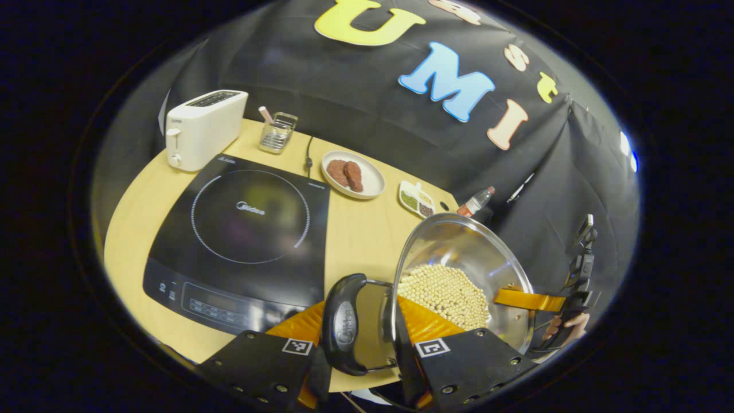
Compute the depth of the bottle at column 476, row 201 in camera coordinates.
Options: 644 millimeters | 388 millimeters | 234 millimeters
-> 644 millimeters
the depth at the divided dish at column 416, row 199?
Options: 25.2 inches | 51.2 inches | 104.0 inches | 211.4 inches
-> 25.2 inches
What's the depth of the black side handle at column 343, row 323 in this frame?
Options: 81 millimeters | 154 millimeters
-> 81 millimeters
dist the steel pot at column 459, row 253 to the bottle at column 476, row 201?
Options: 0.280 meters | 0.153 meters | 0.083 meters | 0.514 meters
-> 0.514 meters
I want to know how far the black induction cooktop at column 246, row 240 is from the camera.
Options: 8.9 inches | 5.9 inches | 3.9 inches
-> 8.9 inches
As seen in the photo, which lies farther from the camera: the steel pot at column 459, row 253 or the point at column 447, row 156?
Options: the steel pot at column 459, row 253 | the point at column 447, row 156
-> the point at column 447, row 156
